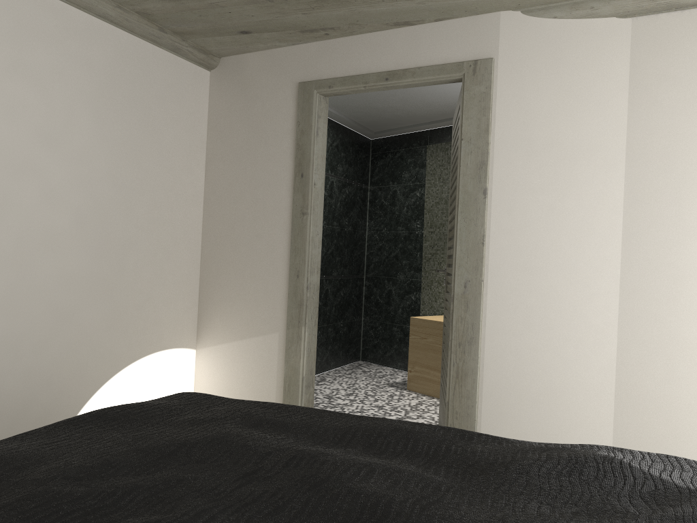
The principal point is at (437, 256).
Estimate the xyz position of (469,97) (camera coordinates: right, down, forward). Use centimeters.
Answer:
(19, -96, 358)

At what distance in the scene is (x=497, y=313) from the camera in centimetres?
348

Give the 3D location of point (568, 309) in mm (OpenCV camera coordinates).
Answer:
(734, 296, 3353)

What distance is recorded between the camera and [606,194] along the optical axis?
330 centimetres

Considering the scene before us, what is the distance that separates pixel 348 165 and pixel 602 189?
13.8ft

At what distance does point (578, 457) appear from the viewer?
5.03ft

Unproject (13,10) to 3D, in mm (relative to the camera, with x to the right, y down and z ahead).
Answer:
(-2263, -1316, 3178)

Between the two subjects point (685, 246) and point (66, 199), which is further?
point (66, 199)

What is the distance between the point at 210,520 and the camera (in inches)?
43.4

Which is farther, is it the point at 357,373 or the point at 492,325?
the point at 357,373

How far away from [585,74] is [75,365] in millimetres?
3490

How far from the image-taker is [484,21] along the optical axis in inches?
140

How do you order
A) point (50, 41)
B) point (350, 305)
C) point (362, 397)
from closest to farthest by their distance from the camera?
point (50, 41), point (362, 397), point (350, 305)

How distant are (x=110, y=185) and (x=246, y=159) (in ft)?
3.14

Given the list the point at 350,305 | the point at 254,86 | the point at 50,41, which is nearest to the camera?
the point at 50,41

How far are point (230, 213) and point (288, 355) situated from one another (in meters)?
1.20

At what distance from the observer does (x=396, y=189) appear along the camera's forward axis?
7.16 metres

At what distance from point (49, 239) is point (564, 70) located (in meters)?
3.12

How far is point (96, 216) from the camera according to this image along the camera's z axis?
3725 mm

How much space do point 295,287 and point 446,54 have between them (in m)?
1.87

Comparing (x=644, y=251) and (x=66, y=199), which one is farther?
(x=66, y=199)

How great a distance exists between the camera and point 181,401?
1.99 meters

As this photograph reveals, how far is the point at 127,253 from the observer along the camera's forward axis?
3.97m
